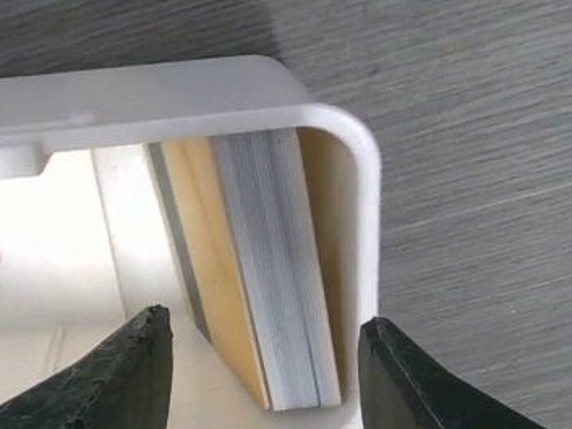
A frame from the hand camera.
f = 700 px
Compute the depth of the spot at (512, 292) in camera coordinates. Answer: Roughly 24.7 centimetres.
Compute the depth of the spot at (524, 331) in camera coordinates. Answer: Roughly 25.6 centimetres.
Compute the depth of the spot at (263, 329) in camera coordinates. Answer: Roughly 17.0 centimetres.
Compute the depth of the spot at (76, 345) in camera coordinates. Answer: Roughly 22.2 centimetres.
